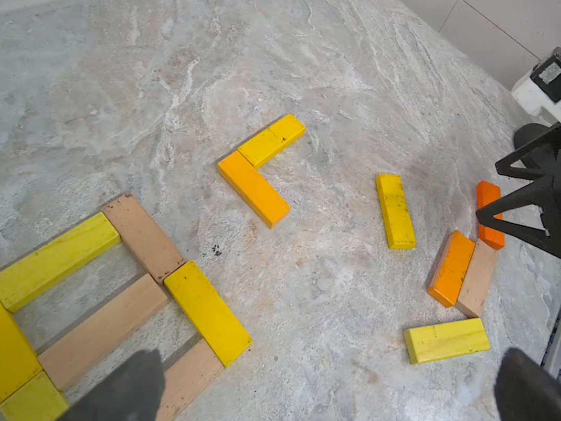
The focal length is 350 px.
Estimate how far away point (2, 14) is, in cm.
43.5
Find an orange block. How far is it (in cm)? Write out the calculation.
Location: (456, 255)
Opposite edges: (439, 301), (464, 235)
Apparent size = √((464 − 439)² + (301 − 235)²) = 71 px
Physical size ≈ 8.5 cm
Distance from the camera = focal length × physical size ÷ apparent size = 350 × 8.5 ÷ 71 = 41.9 cm
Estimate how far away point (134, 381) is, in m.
0.081
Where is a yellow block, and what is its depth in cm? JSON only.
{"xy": [23, 282], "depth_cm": 27.8}
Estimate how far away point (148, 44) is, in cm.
46.3
